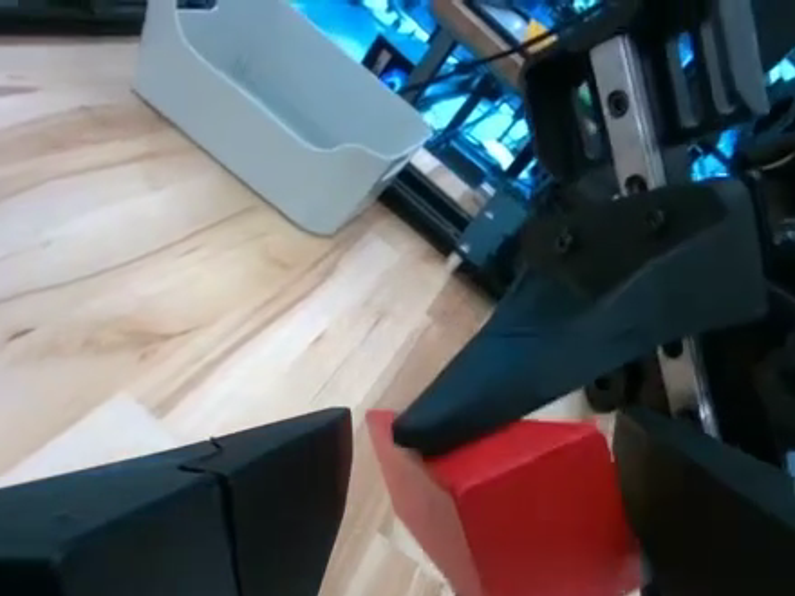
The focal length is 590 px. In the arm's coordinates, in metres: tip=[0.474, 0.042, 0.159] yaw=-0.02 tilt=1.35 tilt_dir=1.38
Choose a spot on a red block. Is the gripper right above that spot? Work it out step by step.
Red block: at (523, 515)
Going straight down, the gripper lands at: (482, 433)
Offset right in the image ~ 0.000 m
Offset up in the image ~ -0.023 m
Image right, in the arm's axes = (cos(yaw), sin(yaw)) = (cos(-0.02), sin(-0.02)) = (1.000, -0.020)
Image up, in the arm's axes = (-sin(yaw), cos(yaw)) = (0.020, 1.000)
Move = offset right * image right + offset up * image up = 0.000 * (1.000, -0.020) + (-0.023) * (0.020, 1.000) = (0.000, -0.023) m
Target = tip + move = (0.474, 0.042) + (0.000, -0.023) = (0.474, 0.019) m
Distance to move = sqrt(0.000**2 + (-0.023)**2) = 0.023 m
Lined up (within 0.02 m)? 0.023 >= 0.02, so no
